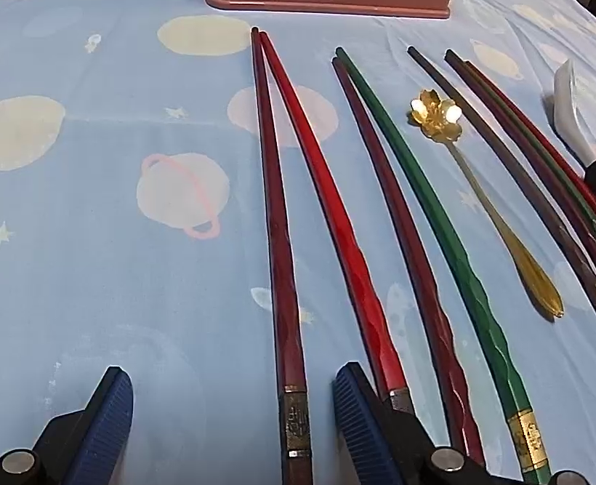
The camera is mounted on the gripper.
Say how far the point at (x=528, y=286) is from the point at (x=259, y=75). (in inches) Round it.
6 in

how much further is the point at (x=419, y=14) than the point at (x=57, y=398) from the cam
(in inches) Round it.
7 in

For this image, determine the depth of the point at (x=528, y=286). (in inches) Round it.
6 in

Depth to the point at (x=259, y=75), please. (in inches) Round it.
8 in

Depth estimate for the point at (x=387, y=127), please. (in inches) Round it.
8 in

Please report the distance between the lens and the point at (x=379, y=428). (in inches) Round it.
4 in

